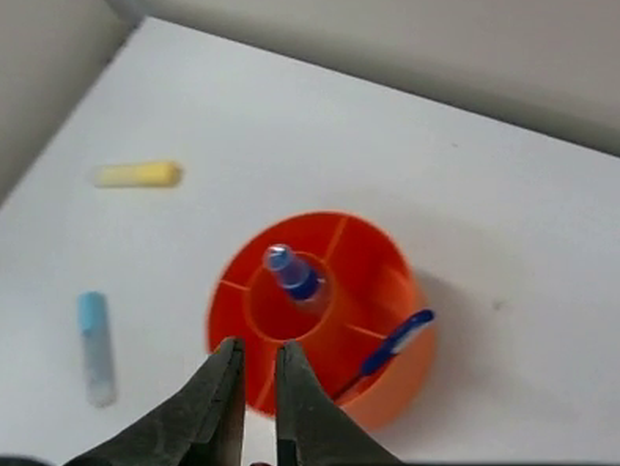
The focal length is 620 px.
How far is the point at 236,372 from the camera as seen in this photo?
4.68 inches

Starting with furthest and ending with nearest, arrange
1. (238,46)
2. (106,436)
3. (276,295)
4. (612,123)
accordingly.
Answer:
(238,46), (106,436), (612,123), (276,295)

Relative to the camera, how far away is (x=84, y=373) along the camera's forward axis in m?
0.57

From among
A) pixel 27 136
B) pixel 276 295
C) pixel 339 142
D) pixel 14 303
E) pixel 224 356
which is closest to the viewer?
pixel 224 356

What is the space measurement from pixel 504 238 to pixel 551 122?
10.4 cm

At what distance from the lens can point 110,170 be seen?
0.68 m

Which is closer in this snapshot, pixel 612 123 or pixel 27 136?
pixel 612 123

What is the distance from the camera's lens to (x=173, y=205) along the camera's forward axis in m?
0.63

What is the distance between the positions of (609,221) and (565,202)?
0.03 metres

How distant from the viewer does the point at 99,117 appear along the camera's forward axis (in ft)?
2.44

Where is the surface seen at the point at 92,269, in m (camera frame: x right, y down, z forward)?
(-0.227, 0.039, 0.633)

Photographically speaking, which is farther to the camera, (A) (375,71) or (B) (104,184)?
(B) (104,184)

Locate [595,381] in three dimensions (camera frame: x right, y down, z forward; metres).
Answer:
(0.190, 0.099, 0.411)

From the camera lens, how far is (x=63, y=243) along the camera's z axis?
26.25 inches

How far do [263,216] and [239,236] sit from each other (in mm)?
29

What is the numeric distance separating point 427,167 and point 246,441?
1.470 feet

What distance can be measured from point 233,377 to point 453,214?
414mm

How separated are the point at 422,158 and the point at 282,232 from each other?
16.1 centimetres

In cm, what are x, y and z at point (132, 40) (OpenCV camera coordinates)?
(-22.4, -24.2, 78.5)

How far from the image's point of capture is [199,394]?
4.06 inches

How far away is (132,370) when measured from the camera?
0.56 meters

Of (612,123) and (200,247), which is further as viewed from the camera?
(200,247)

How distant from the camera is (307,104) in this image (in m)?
0.62
